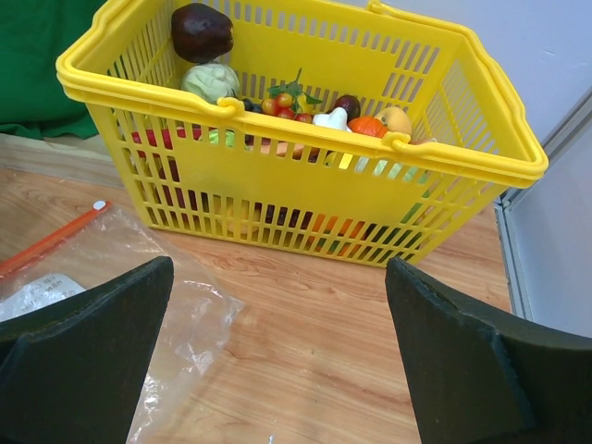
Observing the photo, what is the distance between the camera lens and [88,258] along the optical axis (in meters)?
0.449

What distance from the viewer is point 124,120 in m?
0.328

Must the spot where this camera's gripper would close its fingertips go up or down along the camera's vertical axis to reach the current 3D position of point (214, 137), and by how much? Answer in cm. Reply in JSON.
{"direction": "up", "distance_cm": 9.8}

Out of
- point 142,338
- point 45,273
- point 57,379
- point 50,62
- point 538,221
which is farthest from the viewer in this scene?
point 538,221

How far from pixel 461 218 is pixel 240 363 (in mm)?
293

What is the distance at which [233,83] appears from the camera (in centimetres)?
53.3

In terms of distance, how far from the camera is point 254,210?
42.8 centimetres

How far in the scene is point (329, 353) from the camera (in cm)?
42.7

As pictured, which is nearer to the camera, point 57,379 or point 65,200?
point 57,379

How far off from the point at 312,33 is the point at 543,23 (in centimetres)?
33.5

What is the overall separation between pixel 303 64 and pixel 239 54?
0.333ft

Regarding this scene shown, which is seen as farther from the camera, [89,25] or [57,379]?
[89,25]

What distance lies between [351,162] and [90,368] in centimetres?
28.9

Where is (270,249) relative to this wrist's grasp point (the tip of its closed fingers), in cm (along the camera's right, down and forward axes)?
(-2.5, 2.2, 35.7)

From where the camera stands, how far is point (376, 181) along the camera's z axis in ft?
1.179

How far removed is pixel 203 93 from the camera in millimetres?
509

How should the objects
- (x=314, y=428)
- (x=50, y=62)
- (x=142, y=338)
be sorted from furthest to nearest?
(x=50, y=62), (x=314, y=428), (x=142, y=338)

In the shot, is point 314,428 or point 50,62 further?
point 50,62

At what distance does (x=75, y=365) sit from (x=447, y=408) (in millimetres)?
92

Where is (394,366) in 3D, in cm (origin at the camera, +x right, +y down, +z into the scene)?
(12.2, 17.7, 43.1)

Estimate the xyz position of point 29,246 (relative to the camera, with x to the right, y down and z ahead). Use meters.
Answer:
(-0.330, 0.034, 0.445)

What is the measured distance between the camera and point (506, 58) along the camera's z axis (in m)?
0.559

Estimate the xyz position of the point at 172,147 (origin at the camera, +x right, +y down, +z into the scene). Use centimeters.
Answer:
(-12.1, -7.2, 36.0)

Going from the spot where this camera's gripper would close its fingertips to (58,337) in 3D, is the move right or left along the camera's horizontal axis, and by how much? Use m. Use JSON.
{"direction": "left", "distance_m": 0.045}

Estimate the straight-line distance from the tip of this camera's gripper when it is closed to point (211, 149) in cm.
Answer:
22.8

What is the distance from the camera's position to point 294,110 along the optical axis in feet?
1.705

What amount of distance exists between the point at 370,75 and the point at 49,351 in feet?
1.912
